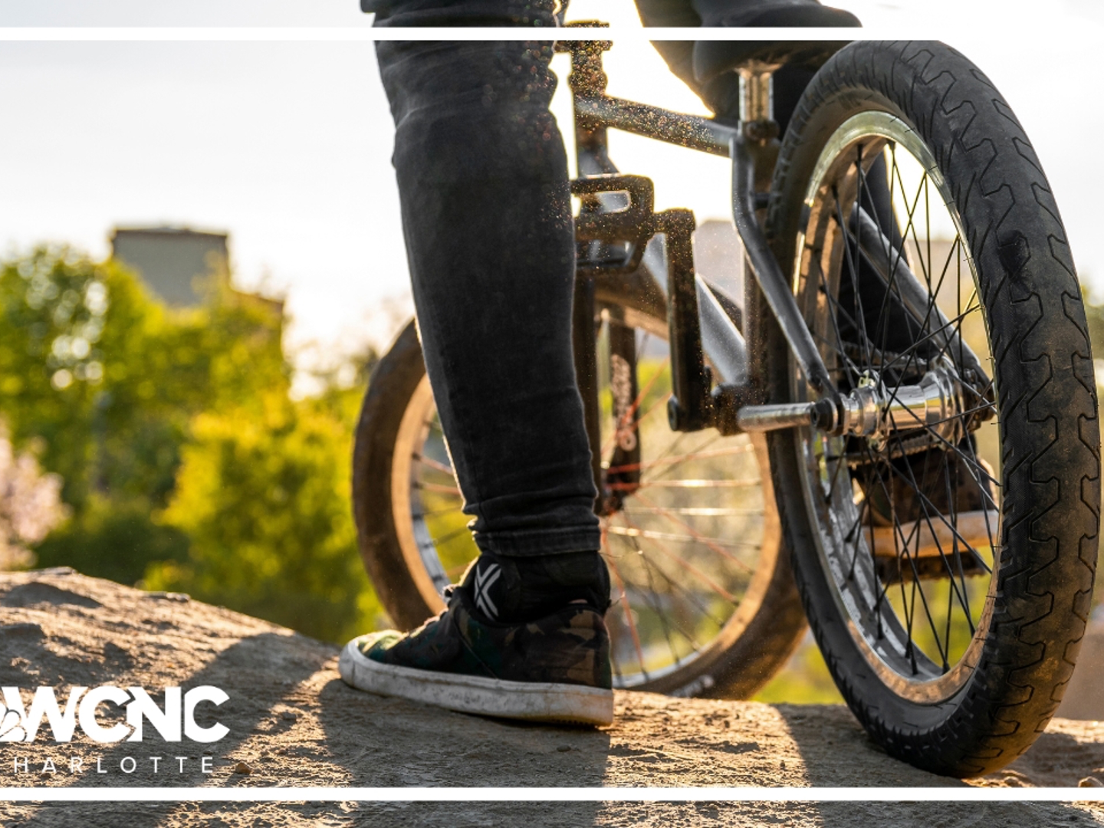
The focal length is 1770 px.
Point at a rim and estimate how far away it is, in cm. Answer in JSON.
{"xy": [918, 474], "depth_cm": 135.0}
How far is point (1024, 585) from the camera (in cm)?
107.8
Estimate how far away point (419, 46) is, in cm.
121.3
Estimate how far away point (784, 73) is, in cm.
148.7
